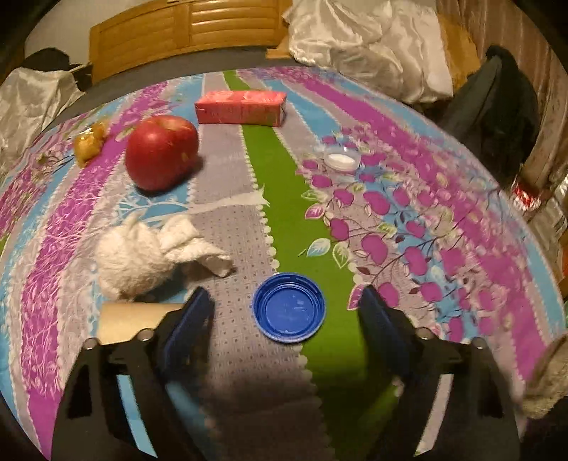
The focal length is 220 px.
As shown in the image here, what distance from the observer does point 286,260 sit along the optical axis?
14.1cm

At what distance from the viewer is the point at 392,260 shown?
0.14 m

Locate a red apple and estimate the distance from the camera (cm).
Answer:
(162, 151), 15.7 cm

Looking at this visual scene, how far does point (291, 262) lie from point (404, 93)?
1278 mm

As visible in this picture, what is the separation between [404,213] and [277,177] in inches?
4.77

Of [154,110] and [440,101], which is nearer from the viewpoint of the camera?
[154,110]

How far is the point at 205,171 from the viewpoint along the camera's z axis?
200 millimetres

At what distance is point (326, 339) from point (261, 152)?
0.20 meters

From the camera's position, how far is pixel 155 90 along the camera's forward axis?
1.414ft

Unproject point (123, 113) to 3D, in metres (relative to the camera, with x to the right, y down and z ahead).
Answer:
(-0.365, -0.273, 0.330)

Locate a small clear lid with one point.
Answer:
(341, 159)

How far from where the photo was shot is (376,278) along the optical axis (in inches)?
5.29

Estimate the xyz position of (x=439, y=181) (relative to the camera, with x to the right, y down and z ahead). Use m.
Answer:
(0.192, -0.067, 0.216)

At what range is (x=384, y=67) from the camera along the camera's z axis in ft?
2.50

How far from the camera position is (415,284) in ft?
0.43

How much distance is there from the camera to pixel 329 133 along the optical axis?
0.26 metres

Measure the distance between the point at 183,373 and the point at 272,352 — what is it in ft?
0.17

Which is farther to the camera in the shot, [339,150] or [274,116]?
[274,116]

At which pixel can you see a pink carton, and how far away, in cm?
[241,111], 26.5 cm

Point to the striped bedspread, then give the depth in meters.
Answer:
(426, 212), 0.179 meters

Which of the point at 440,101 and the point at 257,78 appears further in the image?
the point at 440,101

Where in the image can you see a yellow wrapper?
(88, 141)

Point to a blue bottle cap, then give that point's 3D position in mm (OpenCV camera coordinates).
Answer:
(288, 306), at (2, 42, 122)
